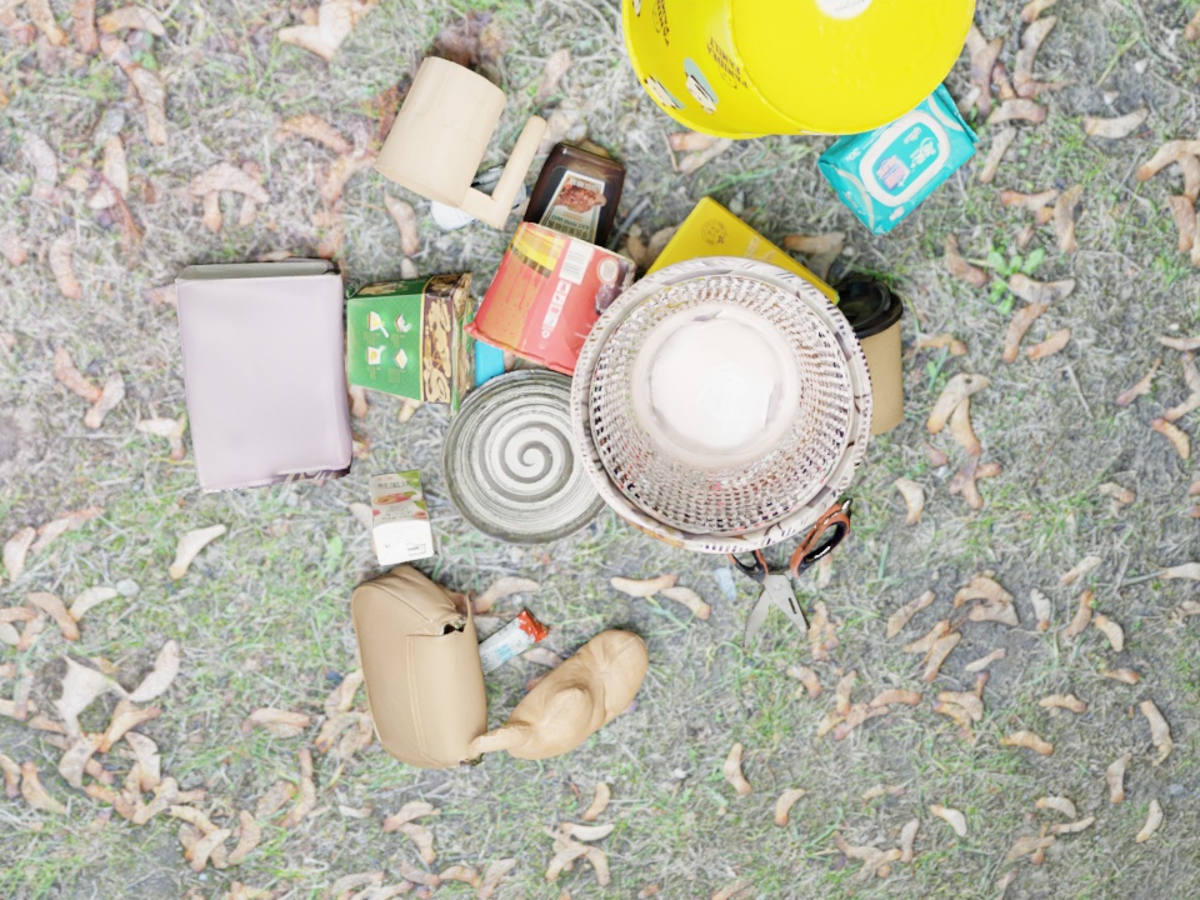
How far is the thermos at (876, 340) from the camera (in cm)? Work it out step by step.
Opposite edges: (855, 272), (895, 427)
Real size across the line of sight ≈ 15.7 cm
Apparent size = √((895 - 855)² + (427 - 272)²) = 160 px
Focal length ≈ 1150 px
Distance = focal length · real size / apparent size = 1150 · 15.7 / 160 = 112.8 cm
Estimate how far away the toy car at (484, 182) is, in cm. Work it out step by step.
Opposite edges: (441, 230), (522, 184)
Real size across the line of sight ≈ 8.5 cm
Apparent size = √((522 - 441)² + (230 - 184)²) = 93 px
Distance = focal length · real size / apparent size = 1150 · 8.5 / 93 = 105.1 cm
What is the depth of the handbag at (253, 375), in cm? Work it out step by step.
Opposite edges: (263, 261), (263, 486)
Real size across the line of sight ≈ 20.5 cm
Apparent size = 486 - 261 = 225 px
Distance = focal length · real size / apparent size = 1150 · 20.5 / 225 = 104.8 cm
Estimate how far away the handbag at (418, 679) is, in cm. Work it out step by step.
Opposite edges: (402, 564), (440, 768)
Real size across the line of sight ≈ 20.9 cm
Apparent size = √((440 - 402)² + (768 - 564)²) = 208 px
Distance = focal length · real size / apparent size = 1150 · 20.9 / 208 = 115.6 cm
